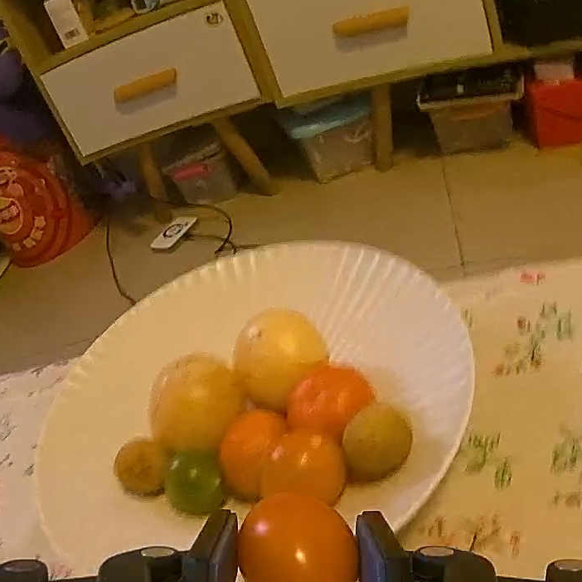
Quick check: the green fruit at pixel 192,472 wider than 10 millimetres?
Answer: yep
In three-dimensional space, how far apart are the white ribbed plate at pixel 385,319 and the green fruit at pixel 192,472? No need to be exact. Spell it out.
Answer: one hundred fifteen millimetres
